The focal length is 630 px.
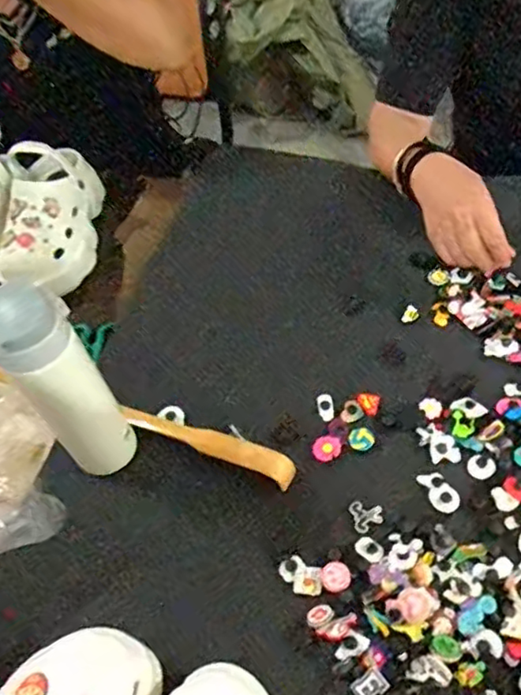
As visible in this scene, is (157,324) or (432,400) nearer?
(432,400)

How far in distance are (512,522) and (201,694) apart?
31.5cm

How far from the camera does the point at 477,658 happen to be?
0.494 meters

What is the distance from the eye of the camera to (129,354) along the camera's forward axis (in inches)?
34.70

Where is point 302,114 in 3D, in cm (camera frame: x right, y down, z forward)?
(14.2, -76.2, 210.2)

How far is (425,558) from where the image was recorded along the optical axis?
553 millimetres

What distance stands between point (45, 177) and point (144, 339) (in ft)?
0.995

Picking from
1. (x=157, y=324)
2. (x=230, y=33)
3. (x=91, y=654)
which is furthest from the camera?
(x=230, y=33)

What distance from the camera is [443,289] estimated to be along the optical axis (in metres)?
0.740

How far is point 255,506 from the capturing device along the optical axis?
612 millimetres

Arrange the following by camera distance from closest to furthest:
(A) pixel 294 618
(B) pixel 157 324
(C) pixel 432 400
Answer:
(A) pixel 294 618
(C) pixel 432 400
(B) pixel 157 324

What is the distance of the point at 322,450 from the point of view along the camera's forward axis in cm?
62.7

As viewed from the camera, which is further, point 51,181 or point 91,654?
point 51,181

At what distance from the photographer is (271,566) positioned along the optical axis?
0.578 meters

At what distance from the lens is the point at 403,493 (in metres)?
0.597

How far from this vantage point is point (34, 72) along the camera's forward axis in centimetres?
107.0

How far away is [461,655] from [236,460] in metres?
0.270

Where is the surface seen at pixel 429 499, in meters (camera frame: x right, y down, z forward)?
(0.162, 0.147, 0.589)

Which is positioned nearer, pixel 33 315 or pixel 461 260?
pixel 33 315

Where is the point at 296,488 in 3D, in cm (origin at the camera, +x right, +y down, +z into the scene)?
(3.6, 13.9, 61.1)

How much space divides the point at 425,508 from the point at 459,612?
10.0 cm

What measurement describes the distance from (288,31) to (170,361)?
4.666ft

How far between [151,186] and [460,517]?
67.7 centimetres
